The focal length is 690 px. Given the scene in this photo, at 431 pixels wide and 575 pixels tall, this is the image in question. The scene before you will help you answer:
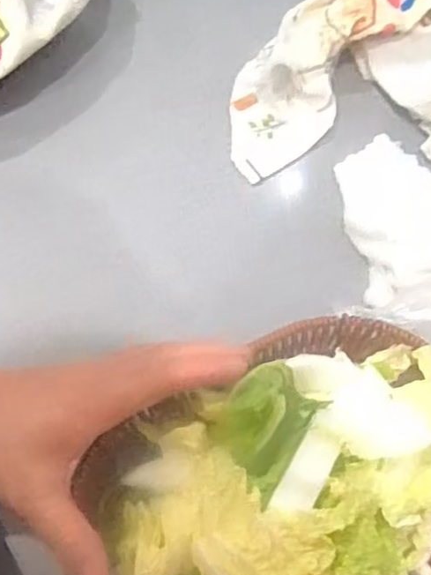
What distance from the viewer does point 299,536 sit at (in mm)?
311

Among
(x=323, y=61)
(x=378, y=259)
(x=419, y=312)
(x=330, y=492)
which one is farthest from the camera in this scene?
(x=323, y=61)

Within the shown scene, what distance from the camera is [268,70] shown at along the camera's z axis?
0.51 m

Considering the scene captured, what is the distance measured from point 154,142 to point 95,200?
63mm

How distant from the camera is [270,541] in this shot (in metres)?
0.31

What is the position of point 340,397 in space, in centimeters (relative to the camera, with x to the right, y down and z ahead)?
(6.3, 5.6, 35.6)

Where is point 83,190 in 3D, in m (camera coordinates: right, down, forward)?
(-0.098, -0.071, 0.502)

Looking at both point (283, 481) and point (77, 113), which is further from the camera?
point (77, 113)

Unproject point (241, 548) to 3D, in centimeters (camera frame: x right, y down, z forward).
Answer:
(1.1, 11.7, 31.0)

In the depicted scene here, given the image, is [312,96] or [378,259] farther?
[312,96]

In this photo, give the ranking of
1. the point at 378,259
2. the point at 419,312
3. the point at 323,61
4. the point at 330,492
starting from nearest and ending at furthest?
the point at 330,492 → the point at 419,312 → the point at 378,259 → the point at 323,61

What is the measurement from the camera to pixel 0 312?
0.48 m

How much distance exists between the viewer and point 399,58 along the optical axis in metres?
0.55

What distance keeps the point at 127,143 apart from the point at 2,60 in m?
0.11

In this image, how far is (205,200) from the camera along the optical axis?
0.51m

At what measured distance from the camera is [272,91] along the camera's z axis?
51.9 centimetres

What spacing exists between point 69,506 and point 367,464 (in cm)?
13.7

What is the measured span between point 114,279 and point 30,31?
18.1cm

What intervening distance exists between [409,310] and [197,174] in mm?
184

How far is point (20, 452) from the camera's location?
30.4 cm

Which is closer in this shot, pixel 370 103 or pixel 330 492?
pixel 330 492

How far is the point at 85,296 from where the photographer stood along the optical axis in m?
0.50

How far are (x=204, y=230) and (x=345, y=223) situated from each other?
9.9 cm
